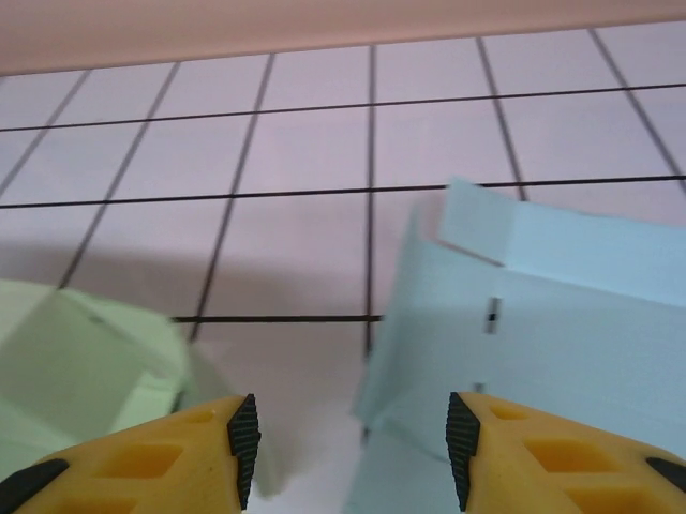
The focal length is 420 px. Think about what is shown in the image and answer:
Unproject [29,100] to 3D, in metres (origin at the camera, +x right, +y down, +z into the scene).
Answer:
(-0.313, -0.162, 0.419)

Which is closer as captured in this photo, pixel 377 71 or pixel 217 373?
pixel 217 373

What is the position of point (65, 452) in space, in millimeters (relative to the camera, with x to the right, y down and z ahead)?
(-44, 30, 67)

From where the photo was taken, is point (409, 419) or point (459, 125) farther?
point (459, 125)

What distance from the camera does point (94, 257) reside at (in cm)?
28.5

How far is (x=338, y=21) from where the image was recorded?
1.393 feet

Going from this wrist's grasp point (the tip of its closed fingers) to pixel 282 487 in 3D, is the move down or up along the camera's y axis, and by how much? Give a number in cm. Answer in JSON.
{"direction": "down", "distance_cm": 6.8}

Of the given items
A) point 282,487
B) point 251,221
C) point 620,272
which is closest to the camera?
point 282,487

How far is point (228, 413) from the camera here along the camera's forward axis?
0.261 feet

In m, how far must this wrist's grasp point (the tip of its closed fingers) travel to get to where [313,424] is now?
0.121

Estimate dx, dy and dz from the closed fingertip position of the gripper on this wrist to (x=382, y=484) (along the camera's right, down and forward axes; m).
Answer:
(0.015, 0.064, 0.093)

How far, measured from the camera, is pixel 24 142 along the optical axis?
37.6 cm

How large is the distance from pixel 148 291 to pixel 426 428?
0.183m

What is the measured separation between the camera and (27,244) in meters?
0.299

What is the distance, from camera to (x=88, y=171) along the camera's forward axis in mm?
342

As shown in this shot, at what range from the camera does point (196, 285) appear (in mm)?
262

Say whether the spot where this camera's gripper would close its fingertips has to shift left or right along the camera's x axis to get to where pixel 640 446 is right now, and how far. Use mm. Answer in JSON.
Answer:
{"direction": "right", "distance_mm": 45}

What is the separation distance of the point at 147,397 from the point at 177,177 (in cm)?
17.5

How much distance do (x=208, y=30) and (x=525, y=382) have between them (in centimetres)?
44.5

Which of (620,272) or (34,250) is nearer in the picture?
(620,272)

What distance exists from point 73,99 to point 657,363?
0.511 metres

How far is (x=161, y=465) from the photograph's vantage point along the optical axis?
2.82 inches

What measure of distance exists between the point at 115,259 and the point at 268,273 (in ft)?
0.357

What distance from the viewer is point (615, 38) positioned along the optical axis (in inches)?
14.61

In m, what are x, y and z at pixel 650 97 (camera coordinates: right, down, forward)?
(0.234, -0.125, 0.319)

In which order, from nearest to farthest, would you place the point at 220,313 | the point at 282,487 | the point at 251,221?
the point at 282,487 → the point at 220,313 → the point at 251,221

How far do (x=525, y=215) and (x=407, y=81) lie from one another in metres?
0.196
